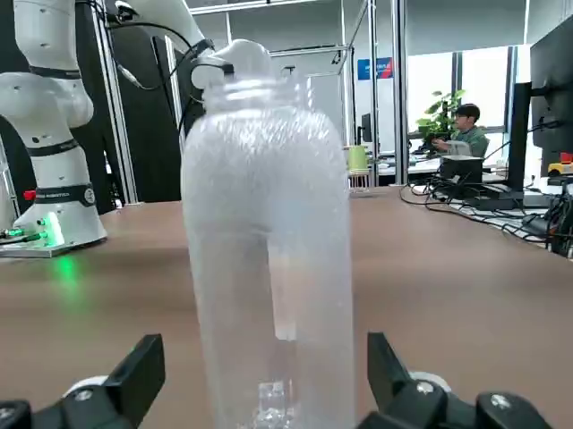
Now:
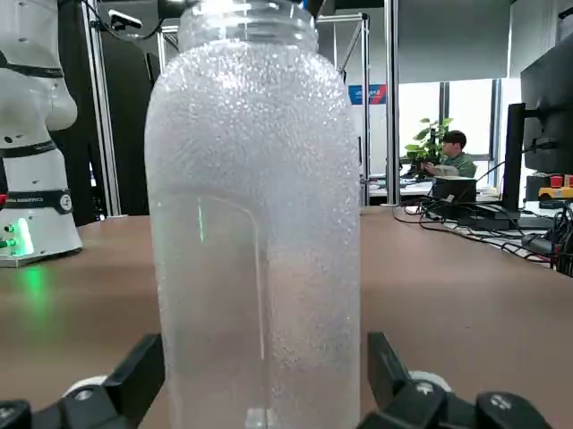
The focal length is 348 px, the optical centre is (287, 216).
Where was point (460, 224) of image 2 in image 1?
[465, 205]
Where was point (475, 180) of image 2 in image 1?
[483, 159]
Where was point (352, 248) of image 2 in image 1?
[342, 259]
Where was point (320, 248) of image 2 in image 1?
[316, 262]
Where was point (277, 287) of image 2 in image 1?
[285, 292]
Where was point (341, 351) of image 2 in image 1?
[335, 337]
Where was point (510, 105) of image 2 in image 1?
[517, 85]
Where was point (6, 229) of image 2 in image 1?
[39, 222]
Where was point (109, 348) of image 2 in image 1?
[144, 330]
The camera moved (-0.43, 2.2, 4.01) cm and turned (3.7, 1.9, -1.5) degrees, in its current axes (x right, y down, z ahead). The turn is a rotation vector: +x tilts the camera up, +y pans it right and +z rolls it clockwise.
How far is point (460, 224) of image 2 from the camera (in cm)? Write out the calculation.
Match in image 1: (465, 205)
Lens distortion: small
Without the rotation = (465, 205) rotated by (-3.7, -1.9, 1.5) degrees = (451, 232)
Shift in x = 451 - 460 = -9 px, too small to triangulate
Depth ~ 92.9 cm
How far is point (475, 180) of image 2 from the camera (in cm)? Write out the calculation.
Match in image 1: (483, 159)
Lens distortion: small
Without the rotation = (483, 159) rotated by (-3.7, -1.9, 1.5) degrees = (468, 188)
Shift in y = 188 - 180 = 8 px, too small to triangulate
Depth ~ 103.4 cm
